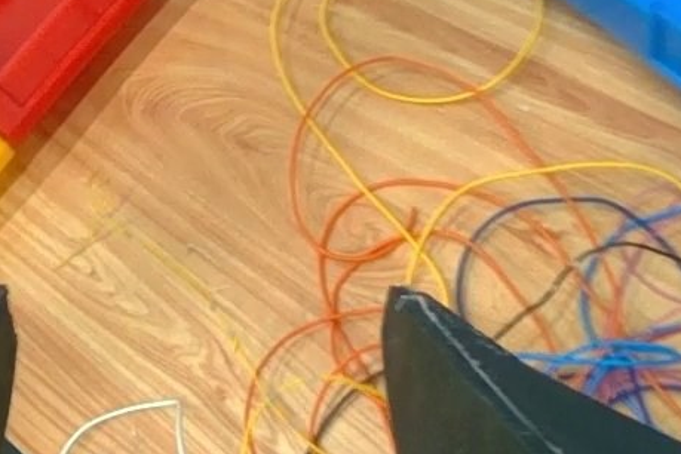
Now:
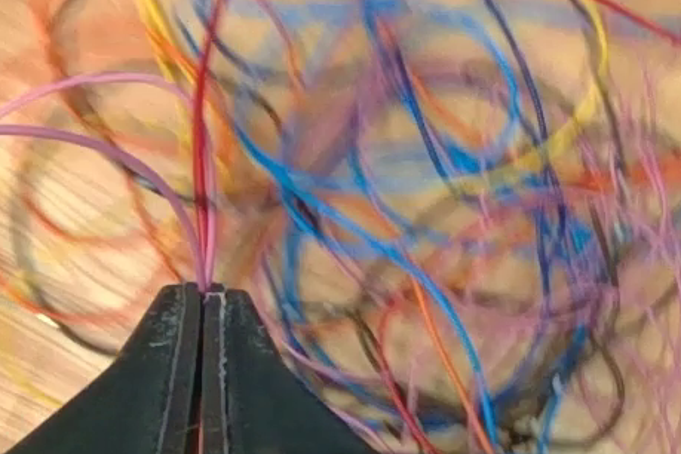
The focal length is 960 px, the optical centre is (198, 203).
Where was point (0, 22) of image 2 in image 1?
[281, 249]
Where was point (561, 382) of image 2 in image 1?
out of view
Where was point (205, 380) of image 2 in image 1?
on the gripper
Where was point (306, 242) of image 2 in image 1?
out of view
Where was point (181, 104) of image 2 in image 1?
hidden
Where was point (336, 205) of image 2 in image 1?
out of view
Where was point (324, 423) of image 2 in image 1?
on the gripper
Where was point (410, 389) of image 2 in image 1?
out of view
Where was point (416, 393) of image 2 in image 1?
out of view
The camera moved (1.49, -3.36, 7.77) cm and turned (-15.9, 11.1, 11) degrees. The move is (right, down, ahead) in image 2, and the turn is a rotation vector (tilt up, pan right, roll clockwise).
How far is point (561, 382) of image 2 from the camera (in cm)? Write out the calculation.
In image 1: out of view, so can't triangulate
Depth by eye ≈ 28.2 cm
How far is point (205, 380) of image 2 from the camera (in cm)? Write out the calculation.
In image 1: it moves with the camera, so can't triangulate
Depth by eye ≈ 10.4 cm
